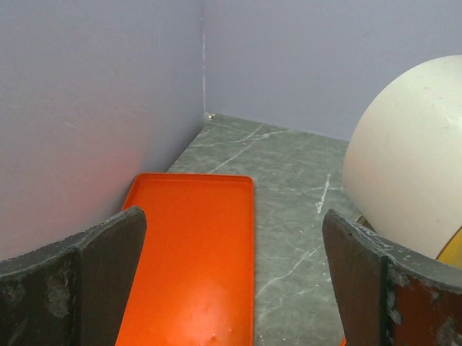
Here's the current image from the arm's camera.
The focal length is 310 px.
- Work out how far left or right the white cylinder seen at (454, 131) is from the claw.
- To be in line with the white cylinder seen at (454, 131), the fingertips should slide 19.7 centimeters to the right.
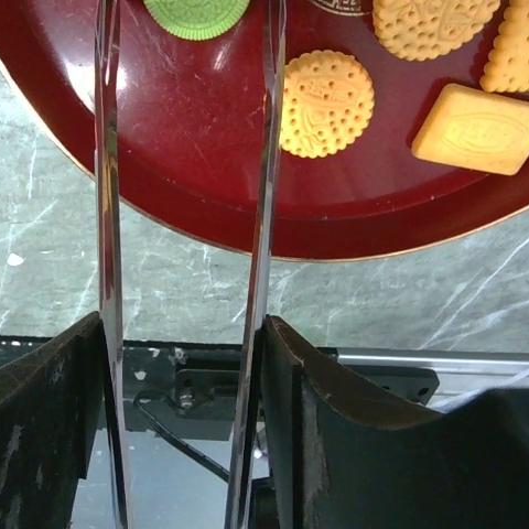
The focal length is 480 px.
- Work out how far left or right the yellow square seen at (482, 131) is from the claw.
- To be in line with the yellow square seen at (482, 131), the fingertips should slide 13.5 centimeters to the right.
